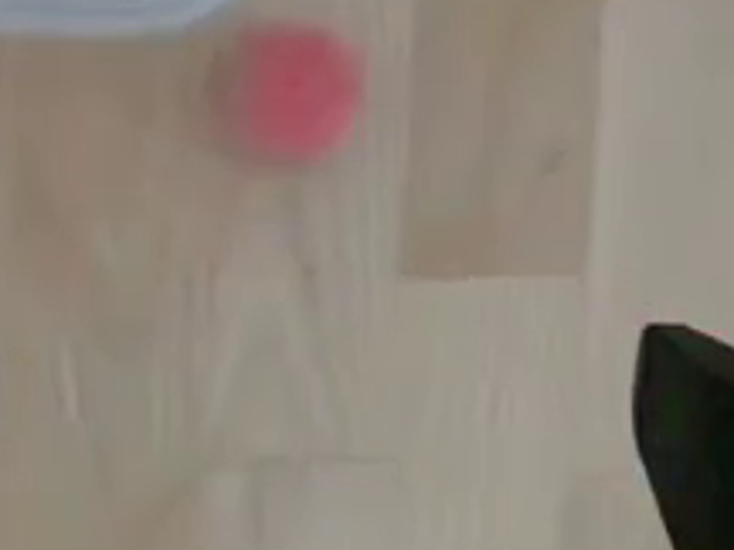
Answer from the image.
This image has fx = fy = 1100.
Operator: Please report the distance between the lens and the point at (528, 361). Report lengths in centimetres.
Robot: approx. 28.8 centimeters
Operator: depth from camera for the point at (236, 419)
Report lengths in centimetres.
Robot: approx. 27.2 centimeters
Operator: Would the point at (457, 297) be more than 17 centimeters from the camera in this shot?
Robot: yes
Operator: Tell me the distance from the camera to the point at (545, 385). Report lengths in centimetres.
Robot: approx. 29.0 centimeters
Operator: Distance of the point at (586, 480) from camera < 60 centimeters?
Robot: yes
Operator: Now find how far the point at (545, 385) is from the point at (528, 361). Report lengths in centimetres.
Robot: approx. 0.8 centimeters
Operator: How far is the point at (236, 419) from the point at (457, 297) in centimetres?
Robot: approx. 6.2 centimeters
